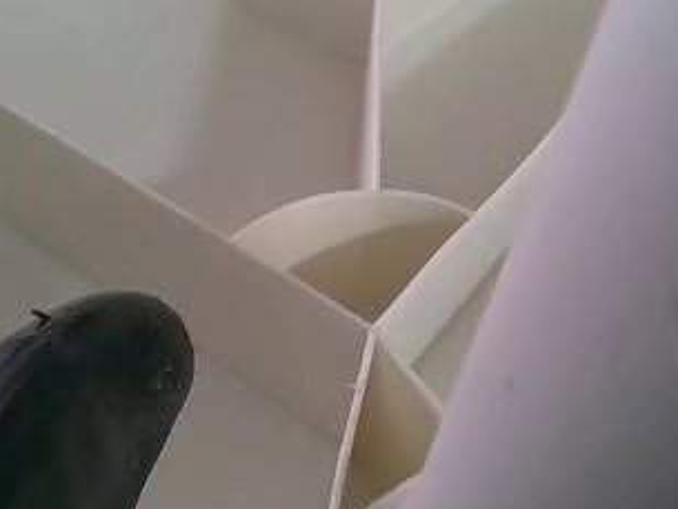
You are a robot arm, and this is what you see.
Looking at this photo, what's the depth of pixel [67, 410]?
7.4 centimeters
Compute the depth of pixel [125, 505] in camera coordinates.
8.1 centimeters
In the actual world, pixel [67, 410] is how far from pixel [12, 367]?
0.6 centimeters
